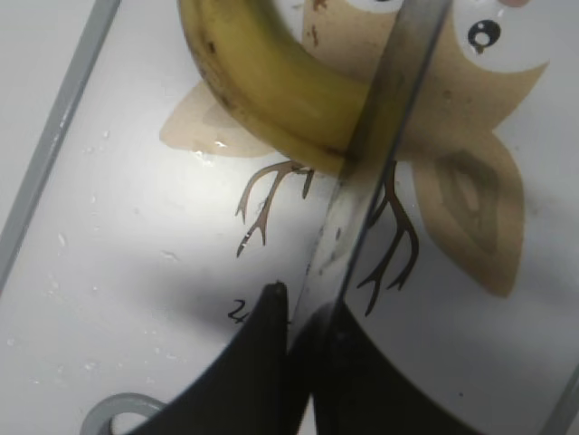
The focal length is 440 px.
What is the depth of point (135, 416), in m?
0.177
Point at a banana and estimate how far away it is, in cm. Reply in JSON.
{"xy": [292, 101], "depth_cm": 13.1}
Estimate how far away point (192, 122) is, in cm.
16.2
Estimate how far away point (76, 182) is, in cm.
16.6
